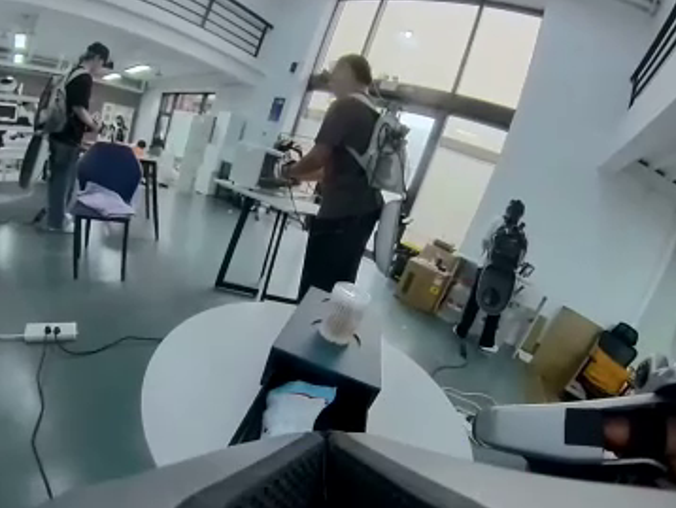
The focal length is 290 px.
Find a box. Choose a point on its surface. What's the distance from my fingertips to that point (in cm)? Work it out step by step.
Where the fingertips would meet: pixel (343, 425), depth ≈ 11.0 cm
Box: pixel (423, 286), depth ≈ 311.7 cm
Forward = object depth - fingertip depth = 311.7 - 11.0 = 300.7 cm
Right of the fingertips ≈ 112.0 cm
Down from the fingertips ≈ -14.2 cm
Total distance = √(forward² + right² + down²) = √(300.7² + 112.0² + (-14.2)²) = 321.2 cm
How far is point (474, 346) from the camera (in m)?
2.80
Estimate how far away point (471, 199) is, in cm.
368.9
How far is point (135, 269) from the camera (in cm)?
191.4
